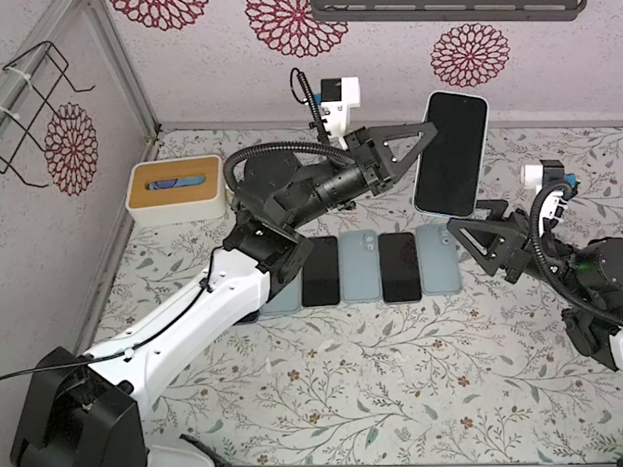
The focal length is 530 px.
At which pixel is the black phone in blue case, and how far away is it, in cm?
(400, 276), 97.9 cm
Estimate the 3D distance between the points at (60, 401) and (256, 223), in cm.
24.8
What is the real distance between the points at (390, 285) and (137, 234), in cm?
51.0
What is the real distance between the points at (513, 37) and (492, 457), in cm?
78.8
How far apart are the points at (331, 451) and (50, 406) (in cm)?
48.5
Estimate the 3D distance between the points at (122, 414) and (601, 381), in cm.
75.0
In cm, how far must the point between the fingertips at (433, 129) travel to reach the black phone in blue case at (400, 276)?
42.4
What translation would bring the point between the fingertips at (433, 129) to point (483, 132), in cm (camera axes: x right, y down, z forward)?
5.9, 0.4, -0.4
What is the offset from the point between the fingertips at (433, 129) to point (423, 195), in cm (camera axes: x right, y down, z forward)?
-1.2, 7.9, -1.0
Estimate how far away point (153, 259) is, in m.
1.014
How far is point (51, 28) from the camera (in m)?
0.866
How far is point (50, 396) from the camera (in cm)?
42.3
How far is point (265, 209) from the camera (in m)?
0.530
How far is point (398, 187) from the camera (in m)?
1.124
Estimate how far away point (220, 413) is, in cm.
83.7
